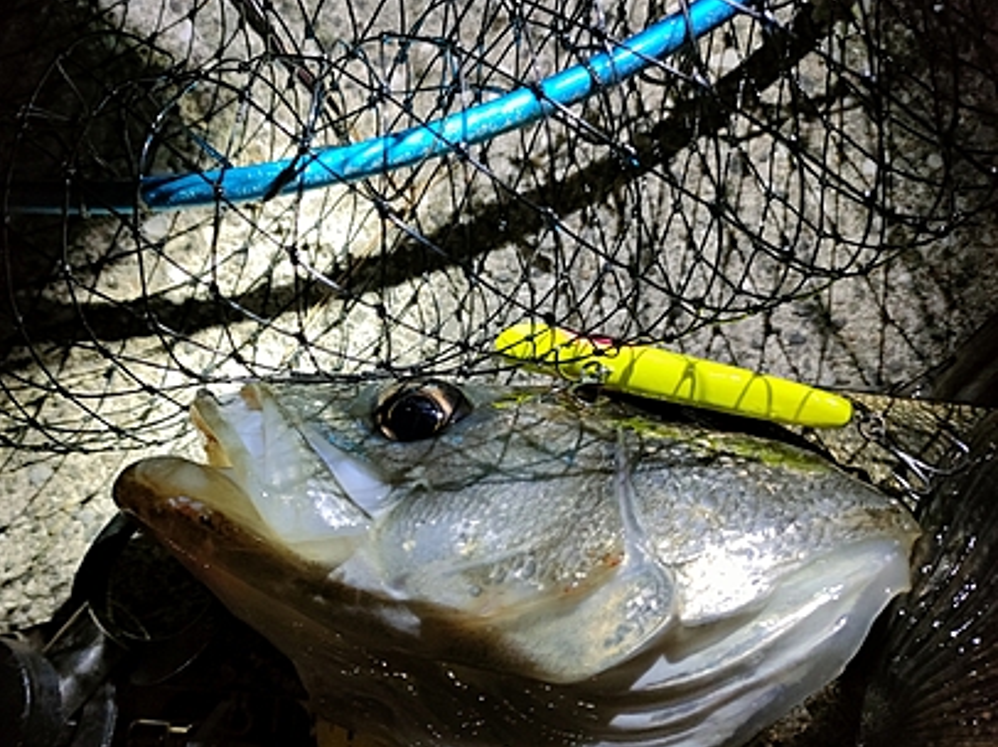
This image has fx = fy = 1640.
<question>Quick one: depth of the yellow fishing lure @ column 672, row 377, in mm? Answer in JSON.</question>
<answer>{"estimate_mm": 413}</answer>
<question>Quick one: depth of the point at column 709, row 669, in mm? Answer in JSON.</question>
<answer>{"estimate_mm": 374}</answer>
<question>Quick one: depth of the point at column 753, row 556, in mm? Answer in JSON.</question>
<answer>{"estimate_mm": 376}</answer>
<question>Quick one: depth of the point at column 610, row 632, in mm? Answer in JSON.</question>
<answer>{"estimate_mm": 366}</answer>
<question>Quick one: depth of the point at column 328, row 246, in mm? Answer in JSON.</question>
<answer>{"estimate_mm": 491}</answer>
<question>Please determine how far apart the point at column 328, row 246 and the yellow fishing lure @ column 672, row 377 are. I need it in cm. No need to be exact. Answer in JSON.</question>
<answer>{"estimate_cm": 13}</answer>
